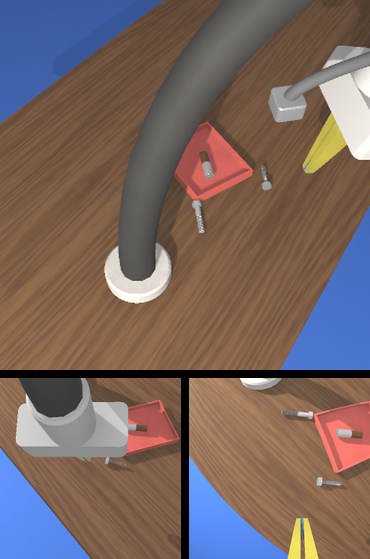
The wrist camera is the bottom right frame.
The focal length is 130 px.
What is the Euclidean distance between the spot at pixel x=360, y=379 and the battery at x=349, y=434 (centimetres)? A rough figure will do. 16cm
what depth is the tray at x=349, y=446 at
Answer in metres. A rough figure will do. 0.21m
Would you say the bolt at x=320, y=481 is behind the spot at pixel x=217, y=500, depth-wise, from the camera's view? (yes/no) No
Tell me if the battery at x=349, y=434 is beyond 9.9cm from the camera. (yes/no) Yes
